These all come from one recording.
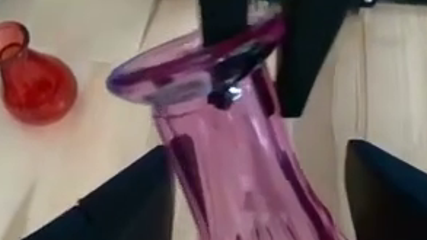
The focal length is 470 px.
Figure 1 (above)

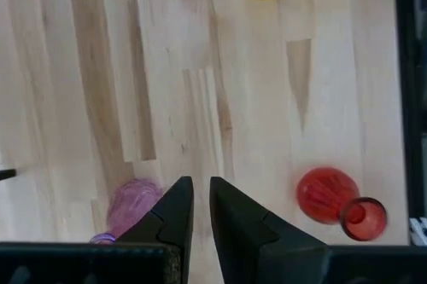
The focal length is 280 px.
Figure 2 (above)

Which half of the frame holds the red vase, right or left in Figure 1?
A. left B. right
A

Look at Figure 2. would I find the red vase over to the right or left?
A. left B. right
B

